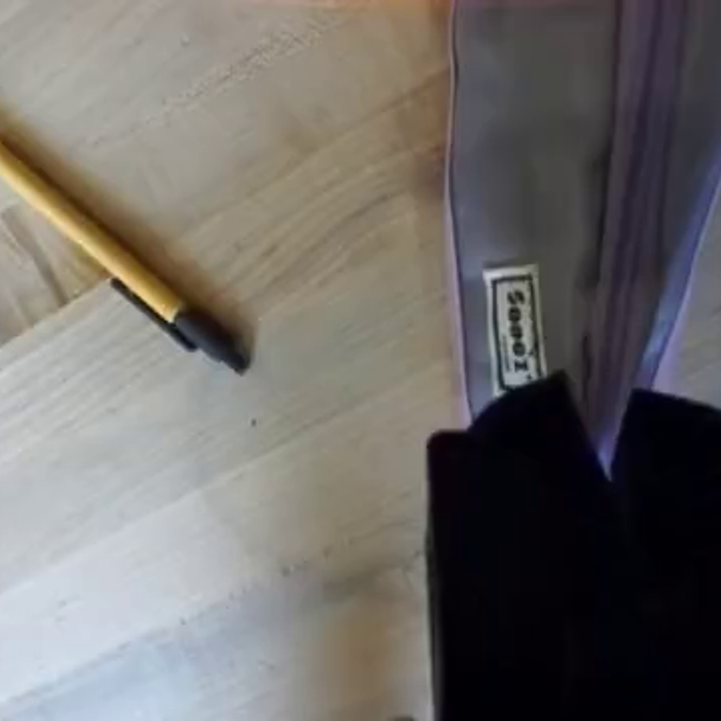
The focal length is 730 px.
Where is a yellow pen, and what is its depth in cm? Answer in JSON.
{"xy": [103, 249], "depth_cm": 28.7}
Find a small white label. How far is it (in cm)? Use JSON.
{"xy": [517, 331], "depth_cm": 20.0}
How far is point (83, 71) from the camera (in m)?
0.288
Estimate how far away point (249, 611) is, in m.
0.306
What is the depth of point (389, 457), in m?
0.286
